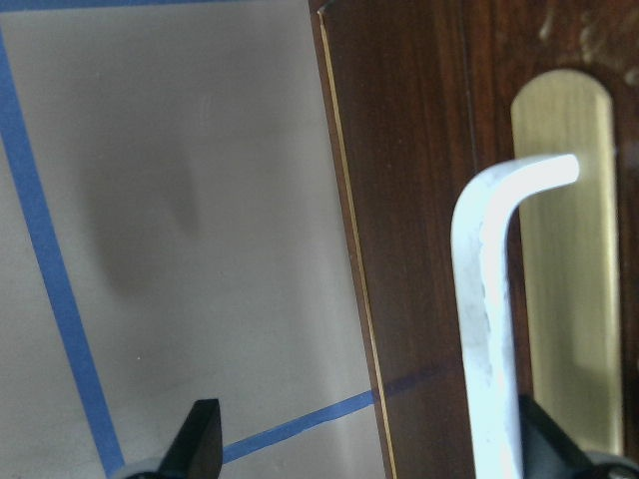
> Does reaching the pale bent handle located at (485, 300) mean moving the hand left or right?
right
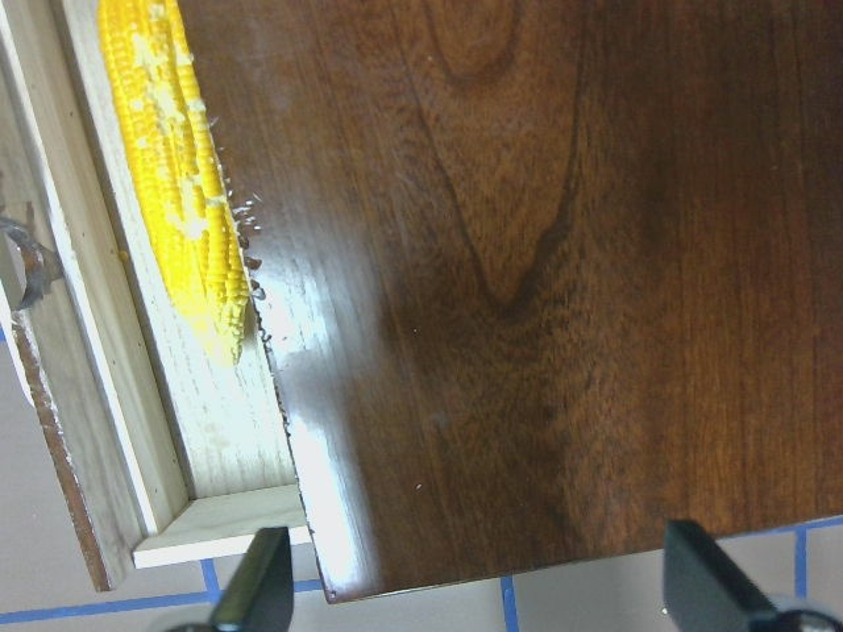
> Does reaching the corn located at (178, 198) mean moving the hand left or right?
left
